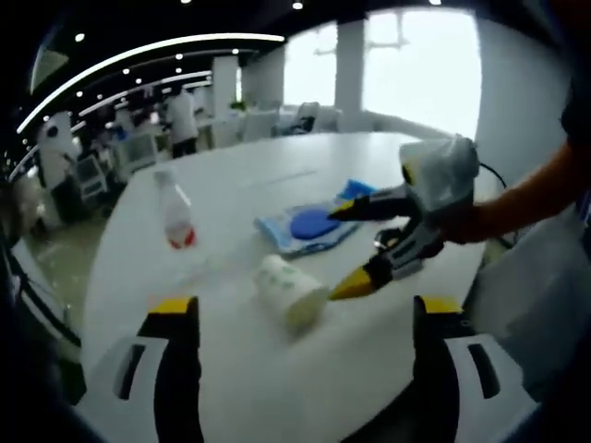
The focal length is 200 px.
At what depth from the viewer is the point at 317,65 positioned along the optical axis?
290.9cm

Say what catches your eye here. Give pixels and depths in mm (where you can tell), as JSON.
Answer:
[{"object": "small blue packet", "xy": [355, 191], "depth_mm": 482}, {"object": "white table", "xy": [231, 184], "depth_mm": 570}, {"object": "blue wipes pack", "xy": [309, 226], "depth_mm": 377}, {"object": "white paper cup", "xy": [288, 292], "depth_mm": 197}, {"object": "clear bottle", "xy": [175, 212]}]

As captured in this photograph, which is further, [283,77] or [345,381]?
[283,77]

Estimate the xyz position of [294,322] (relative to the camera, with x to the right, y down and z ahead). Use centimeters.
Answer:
(-1.2, 12.7, 21.3)

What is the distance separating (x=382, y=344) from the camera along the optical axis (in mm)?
192

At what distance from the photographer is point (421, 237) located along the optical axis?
0.530 ft

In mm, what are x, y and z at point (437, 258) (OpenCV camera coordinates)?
(260, 81, 314)

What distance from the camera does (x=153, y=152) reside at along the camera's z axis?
1.586 m

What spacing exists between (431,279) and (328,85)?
3664 mm

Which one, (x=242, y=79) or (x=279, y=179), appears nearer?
(x=279, y=179)

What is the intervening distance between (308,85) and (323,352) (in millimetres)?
4174

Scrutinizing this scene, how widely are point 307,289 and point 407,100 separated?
8.912ft

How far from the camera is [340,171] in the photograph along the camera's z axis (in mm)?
673

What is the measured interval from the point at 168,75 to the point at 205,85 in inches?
49.78

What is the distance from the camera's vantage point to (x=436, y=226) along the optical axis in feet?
0.508

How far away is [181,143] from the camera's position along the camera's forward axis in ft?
7.037

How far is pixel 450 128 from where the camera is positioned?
1655 mm

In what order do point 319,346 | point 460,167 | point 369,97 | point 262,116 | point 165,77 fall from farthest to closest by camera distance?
point 165,77 > point 369,97 > point 262,116 > point 319,346 > point 460,167
